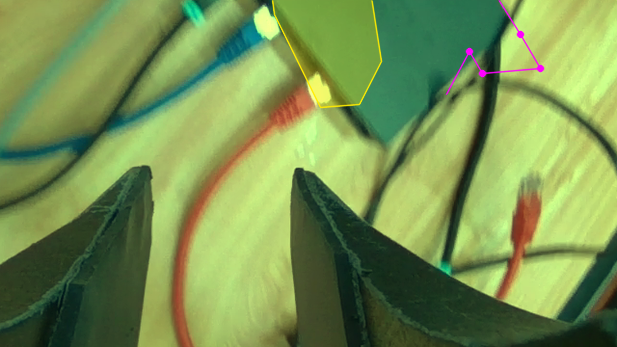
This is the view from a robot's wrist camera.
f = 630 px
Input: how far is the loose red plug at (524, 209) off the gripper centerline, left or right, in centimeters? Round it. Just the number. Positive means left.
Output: -18
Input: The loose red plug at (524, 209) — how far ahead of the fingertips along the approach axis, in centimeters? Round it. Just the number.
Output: 11
